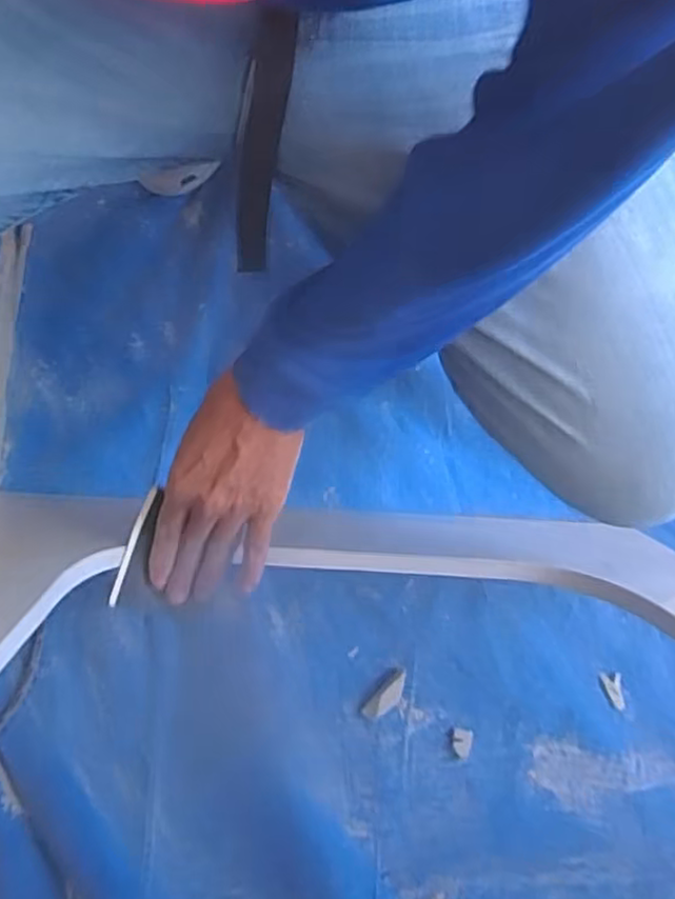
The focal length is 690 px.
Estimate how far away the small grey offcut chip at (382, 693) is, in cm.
60.3
